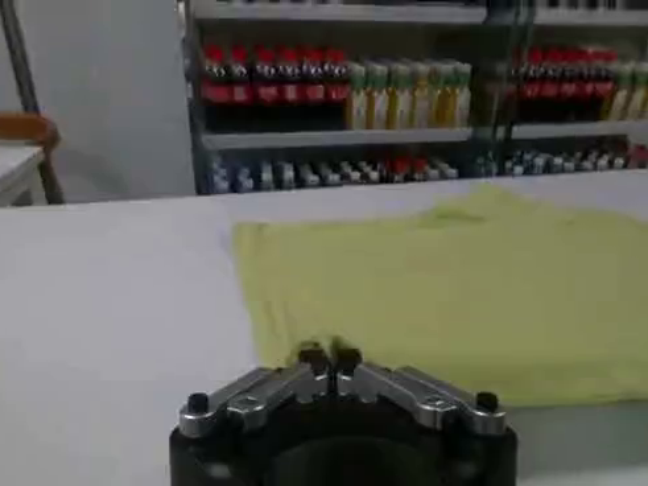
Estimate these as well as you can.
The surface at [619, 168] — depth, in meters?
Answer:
1.738 meters
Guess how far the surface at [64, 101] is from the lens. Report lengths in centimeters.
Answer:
165.5 centimeters
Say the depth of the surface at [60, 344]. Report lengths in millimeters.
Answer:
328 millimeters
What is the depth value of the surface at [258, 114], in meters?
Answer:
1.343 meters
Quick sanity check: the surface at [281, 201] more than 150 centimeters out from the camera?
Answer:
No
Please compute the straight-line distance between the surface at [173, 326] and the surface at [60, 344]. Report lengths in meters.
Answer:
0.087 meters
